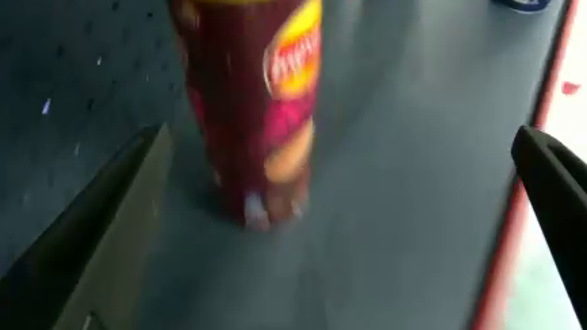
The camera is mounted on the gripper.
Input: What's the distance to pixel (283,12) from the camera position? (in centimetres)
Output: 16.4 centimeters
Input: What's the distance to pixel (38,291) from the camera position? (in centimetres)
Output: 7.4 centimeters
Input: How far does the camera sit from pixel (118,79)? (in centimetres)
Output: 32.4 centimeters
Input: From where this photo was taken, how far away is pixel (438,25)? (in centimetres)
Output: 44.5 centimeters
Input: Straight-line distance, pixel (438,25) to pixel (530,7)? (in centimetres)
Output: 9.9 centimeters
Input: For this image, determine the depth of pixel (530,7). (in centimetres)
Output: 44.4 centimeters
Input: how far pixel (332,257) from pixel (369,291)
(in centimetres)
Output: 3.4 centimeters
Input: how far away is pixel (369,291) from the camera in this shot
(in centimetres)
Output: 29.1 centimeters
